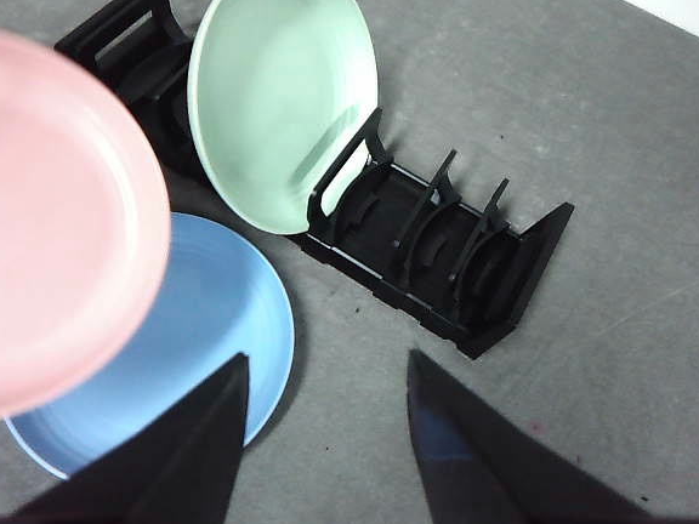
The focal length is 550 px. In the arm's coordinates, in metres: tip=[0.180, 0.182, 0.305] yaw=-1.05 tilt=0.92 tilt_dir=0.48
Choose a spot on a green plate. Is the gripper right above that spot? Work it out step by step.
Green plate: at (282, 87)
Spot straight below the gripper: (300, 503)
Error right in the picture ≈ -0.026 m
Error up in the picture ≈ 0.280 m
Picture right, in the arm's axes = (cos(yaw), sin(yaw)) = (cos(-1.05), sin(-1.05)) = (0.498, -0.867)
Picture up, in the arm's axes = (-sin(yaw), cos(yaw)) = (0.867, 0.498)
Move = error right × picture right + error up × picture up = -0.026 × (0.498, -0.867) + 0.280 × (0.867, 0.498) = (0.230, 0.162) m
Target = tip + move = (0.180, 0.182) + (0.230, 0.162) = (0.410, 0.344) m
Distance to move = √(0.230² + 0.162²) = 0.281 m
Lined up (within 0.02 m)? 0.281 ≥ 0.02, so no
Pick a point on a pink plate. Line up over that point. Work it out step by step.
Pink plate: at (32, 217)
Spot straight below the gripper: (300, 503)
Error right in the picture ≈ -0.158 m
Error up in the picture ≈ 0.130 m
Picture right, in the arm's axes = (cos(yaw), sin(yaw)) = (cos(-1.05), sin(-1.05)) = (0.498, -0.867)
Picture up, in the arm's axes = (-sin(yaw), cos(yaw)) = (0.867, 0.498)
Move = error right × picture right + error up × picture up = -0.158 × (0.498, -0.867) + 0.130 × (0.867, 0.498) = (0.034, 0.202) m
Target = tip + move = (0.180, 0.182) + (0.034, 0.202) = (0.214, 0.384) m
Distance to move = √(0.034² + 0.202²) = 0.205 m
Lined up before moving (within 0.02 m)? 0.205 ≥ 0.02, so no
